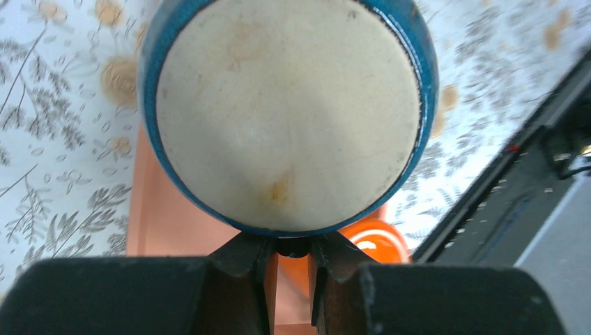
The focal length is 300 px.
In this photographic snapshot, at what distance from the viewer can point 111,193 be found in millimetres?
246

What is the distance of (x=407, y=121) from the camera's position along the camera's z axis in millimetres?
70

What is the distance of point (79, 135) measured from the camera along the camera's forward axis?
23.4cm

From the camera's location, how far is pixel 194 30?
6.1 centimetres

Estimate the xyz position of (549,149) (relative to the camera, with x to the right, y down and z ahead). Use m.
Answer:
(0.383, -0.032, 0.449)

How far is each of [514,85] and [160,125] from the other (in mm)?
495

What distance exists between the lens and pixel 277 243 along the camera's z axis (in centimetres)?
10.8

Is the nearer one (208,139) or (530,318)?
(530,318)

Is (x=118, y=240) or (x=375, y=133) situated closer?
(x=375, y=133)

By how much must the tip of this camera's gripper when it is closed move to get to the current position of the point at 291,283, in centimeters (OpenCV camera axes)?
(-0.3, 9.2, 14.5)

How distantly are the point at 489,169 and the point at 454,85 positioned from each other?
0.426ft

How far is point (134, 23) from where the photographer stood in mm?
243

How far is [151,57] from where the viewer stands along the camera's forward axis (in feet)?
0.209

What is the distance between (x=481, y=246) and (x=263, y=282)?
17.18 inches

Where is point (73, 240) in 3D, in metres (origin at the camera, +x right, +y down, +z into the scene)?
(-0.179, 0.056, 0.238)

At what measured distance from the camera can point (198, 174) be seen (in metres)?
0.077

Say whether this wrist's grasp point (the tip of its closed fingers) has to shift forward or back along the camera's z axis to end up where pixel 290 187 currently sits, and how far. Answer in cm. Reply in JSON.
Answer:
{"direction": "back", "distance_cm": 7.1}

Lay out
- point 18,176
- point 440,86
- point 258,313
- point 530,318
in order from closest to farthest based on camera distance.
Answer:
point 530,318 < point 258,313 < point 18,176 < point 440,86

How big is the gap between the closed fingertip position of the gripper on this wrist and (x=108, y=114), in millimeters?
188

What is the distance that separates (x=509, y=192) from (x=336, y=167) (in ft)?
1.503

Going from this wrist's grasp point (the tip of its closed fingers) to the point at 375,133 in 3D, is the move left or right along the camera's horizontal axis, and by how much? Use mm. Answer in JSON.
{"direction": "right", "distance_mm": 21}

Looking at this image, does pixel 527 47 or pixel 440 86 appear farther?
pixel 527 47

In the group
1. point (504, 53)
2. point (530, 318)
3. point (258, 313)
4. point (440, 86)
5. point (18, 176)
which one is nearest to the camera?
point (530, 318)

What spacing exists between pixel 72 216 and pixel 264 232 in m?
0.227

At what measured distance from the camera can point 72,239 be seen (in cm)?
23.8

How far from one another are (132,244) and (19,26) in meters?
0.178

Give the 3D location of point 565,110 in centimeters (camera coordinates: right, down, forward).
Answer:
(40.9, -9.1, 45.1)
